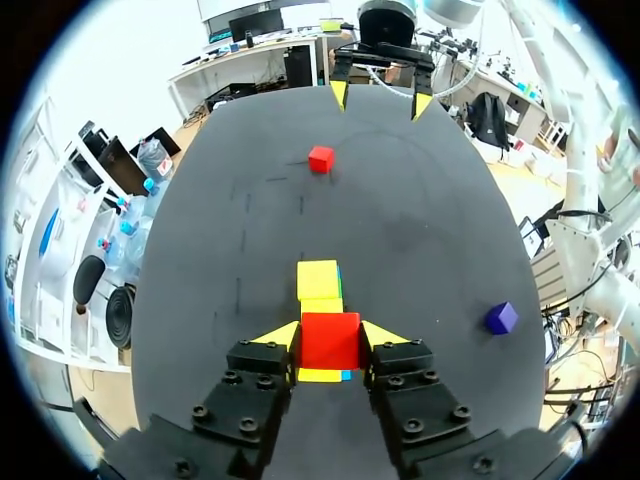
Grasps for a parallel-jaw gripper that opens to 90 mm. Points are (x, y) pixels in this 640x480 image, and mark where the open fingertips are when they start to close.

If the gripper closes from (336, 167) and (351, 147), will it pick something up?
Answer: No

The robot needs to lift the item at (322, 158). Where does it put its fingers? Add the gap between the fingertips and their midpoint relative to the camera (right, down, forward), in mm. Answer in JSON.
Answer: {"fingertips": [[307, 160], [337, 167]], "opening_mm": 53, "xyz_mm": [-13, -131, 325]}

